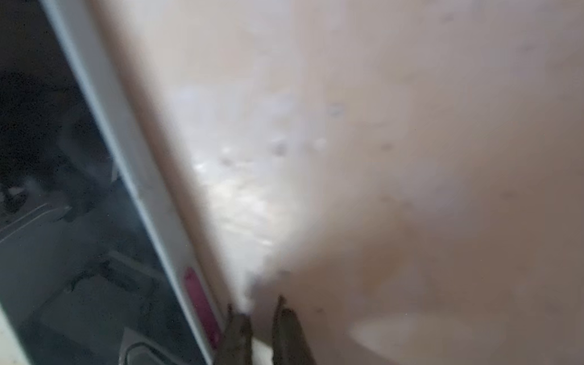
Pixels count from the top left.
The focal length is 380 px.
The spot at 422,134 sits 76mm from the camera.
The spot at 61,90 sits 88mm from the camera.
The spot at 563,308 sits 81mm from the camera.
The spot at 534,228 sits 77mm from the camera.
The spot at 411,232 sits 84mm from the camera.
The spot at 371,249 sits 88mm from the camera.
